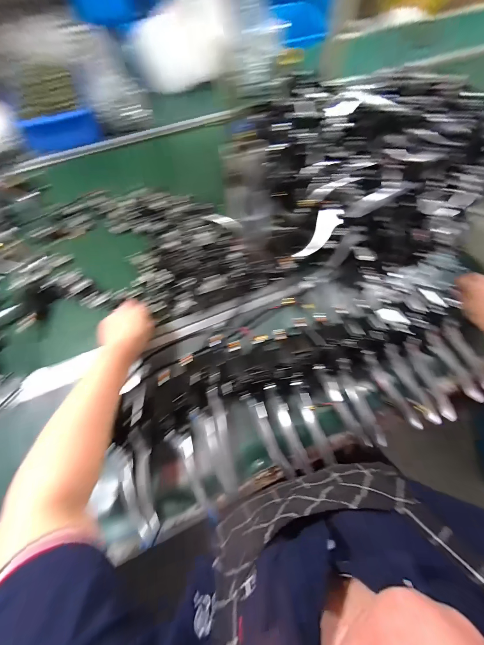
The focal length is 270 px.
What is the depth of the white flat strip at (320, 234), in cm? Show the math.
Edge pixels: (333, 208), (303, 258)
True size ≈ 10.7 cm
Size in pixels = √((333 - 303)² + (258 - 208)²) = 58 px
Distance from the camera = focal length · true size / size in pixels = 270 · 10.7 / 58 = 49.8 cm
